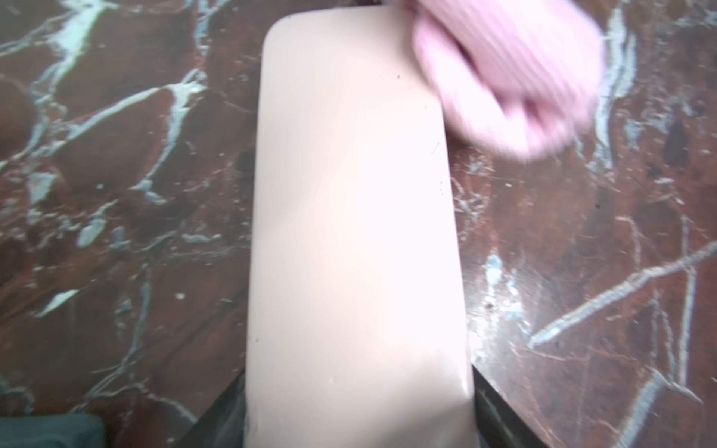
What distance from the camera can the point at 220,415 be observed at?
63 mm

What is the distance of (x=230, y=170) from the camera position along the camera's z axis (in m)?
0.119

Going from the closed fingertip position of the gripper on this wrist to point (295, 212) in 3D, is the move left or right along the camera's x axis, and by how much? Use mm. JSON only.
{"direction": "left", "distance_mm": 21}

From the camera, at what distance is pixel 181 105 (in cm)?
12.4

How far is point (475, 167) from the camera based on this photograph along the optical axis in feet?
0.418

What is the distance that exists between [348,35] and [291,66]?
0.081 feet

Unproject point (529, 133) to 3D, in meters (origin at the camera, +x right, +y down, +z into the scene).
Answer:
(0.063, -0.030, 0.092)

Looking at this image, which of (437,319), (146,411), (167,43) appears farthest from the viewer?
(167,43)

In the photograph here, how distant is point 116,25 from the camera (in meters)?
0.131

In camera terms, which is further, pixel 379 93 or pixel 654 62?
pixel 654 62

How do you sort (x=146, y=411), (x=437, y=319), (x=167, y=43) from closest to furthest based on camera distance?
(x=437, y=319)
(x=146, y=411)
(x=167, y=43)

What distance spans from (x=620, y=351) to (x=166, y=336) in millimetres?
197

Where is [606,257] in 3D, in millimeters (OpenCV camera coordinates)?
(121, 16, 122)

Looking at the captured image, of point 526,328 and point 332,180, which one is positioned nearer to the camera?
point 332,180

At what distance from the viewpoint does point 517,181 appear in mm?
127

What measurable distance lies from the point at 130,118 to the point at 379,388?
15.5cm

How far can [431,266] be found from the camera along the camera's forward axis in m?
0.079

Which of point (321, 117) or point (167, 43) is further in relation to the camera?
point (167, 43)

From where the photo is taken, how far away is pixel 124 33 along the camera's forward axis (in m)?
0.130

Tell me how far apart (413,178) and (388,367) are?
0.180ft

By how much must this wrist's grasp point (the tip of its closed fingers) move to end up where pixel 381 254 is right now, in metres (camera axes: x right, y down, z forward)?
(0.007, -0.041, -0.016)

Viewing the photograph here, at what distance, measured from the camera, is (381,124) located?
0.088 meters

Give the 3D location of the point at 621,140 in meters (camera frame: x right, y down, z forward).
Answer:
(0.144, -0.042, 0.136)

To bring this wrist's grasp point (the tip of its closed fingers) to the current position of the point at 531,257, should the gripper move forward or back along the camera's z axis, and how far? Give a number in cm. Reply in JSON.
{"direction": "forward", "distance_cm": 2.4}

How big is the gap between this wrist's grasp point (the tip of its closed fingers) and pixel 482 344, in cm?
5.6

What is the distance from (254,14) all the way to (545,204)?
0.181 meters

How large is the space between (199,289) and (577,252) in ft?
0.575
